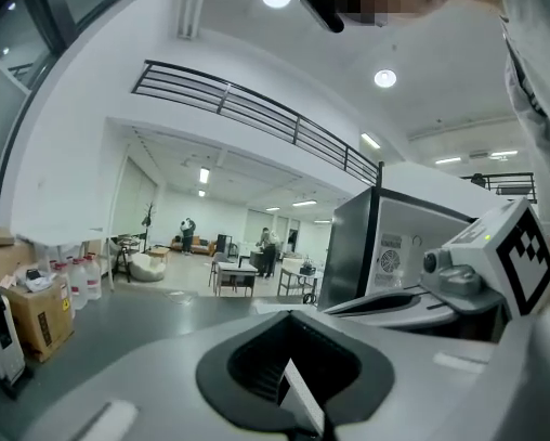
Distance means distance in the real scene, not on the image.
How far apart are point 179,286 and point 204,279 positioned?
83.5 cm

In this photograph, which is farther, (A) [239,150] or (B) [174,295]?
(A) [239,150]

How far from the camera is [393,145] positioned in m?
4.889

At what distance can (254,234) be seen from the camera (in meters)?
6.975

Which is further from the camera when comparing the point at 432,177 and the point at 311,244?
the point at 311,244

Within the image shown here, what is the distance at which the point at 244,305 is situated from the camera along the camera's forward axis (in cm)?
230.9

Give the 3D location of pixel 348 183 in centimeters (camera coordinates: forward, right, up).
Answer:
(370.6, 176.1, 91.8)

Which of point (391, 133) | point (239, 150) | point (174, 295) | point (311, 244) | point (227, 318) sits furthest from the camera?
point (311, 244)

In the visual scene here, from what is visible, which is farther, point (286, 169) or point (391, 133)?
point (391, 133)

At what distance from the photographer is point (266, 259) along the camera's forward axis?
5024 millimetres

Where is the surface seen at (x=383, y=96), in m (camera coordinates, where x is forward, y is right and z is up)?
(3.878, 3.345, 4.009)

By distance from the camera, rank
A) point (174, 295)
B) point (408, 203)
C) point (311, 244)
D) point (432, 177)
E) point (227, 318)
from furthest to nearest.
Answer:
1. point (311, 244)
2. point (432, 177)
3. point (174, 295)
4. point (227, 318)
5. point (408, 203)

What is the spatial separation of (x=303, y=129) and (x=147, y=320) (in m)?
4.196

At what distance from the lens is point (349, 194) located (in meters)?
3.771

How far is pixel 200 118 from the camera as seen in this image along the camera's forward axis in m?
2.267

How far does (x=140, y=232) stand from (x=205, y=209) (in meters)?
2.598

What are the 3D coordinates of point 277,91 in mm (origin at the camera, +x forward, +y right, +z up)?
(3093, 17, 2829)

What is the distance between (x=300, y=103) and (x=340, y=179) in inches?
79.70

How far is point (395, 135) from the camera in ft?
16.498

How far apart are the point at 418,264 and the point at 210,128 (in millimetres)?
2923

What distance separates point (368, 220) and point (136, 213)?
5831 mm

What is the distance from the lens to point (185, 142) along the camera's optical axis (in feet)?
9.704

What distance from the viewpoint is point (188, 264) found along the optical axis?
4.819 m
